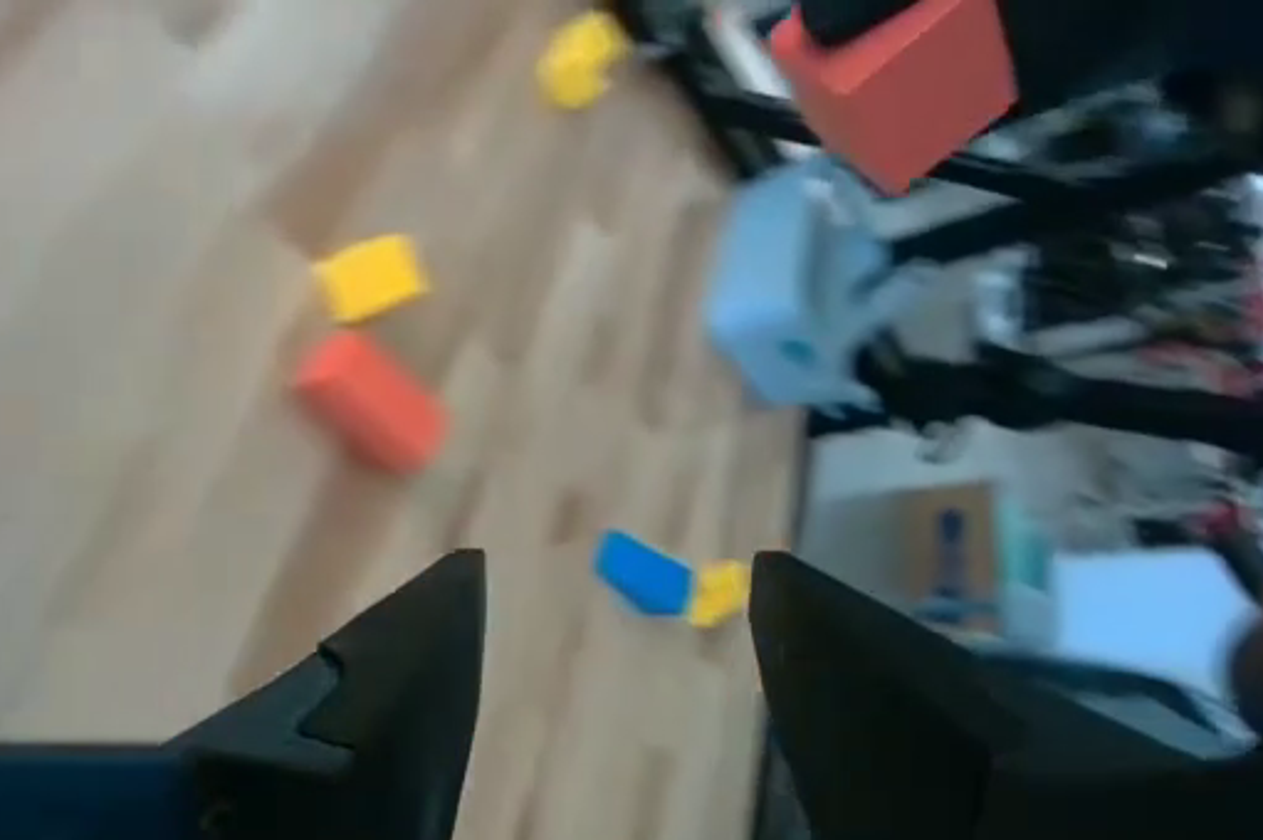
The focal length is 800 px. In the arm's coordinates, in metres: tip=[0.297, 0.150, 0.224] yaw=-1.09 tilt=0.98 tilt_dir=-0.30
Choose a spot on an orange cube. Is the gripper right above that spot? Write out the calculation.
Orange cube: pixel (352, 384)
Spot straight below the gripper: (67, 645)
Gap right in the picture ≈ 0.085 m
Gap up in the picture ≈ 0.111 m
Picture right, in the arm's axes = (cos(yaw), sin(yaw)) = (cos(-1.09), sin(-1.09)) = (0.462, -0.887)
Picture up, in the arm's axes = (-sin(yaw), cos(yaw)) = (0.887, 0.462)
Move = gap right · picture right + gap up · picture up = 0.085 · (0.462, -0.887) + 0.111 · (0.887, 0.462) = (0.138, -0.024) m
Target = tip + move = (0.297, 0.150) + (0.138, -0.024) = (0.435, 0.126) m
Length of the move = √(0.138² + (-0.024)²) = 0.140 m
Lined up (within 0.02 m)? 0.140 ≥ 0.02, so no
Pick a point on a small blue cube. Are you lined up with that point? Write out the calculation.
Small blue cube: pixel (648, 576)
Spot straight below the gripper: (67, 645)
Gap right in the picture ≈ 0.317 m
Gap up in the picture ≈ 0.054 m
Picture right, in the arm's axes = (cos(yaw), sin(yaw)) = (cos(-1.09), sin(-1.09)) = (0.462, -0.887)
Picture up, in the arm's axes = (-sin(yaw), cos(yaw)) = (0.887, 0.462)
Move = gap right · picture right + gap up · picture up = 0.317 · (0.462, -0.887) + 0.054 · (0.887, 0.462) = (0.194, -0.256) m
Target = tip + move = (0.297, 0.150) + (0.194, -0.256) = (0.491, -0.106) m
Length of the move = √(0.194² + (-0.256)²) = 0.321 m
Lined up (within 0.02 m)? 0.321 ≥ 0.02, so no
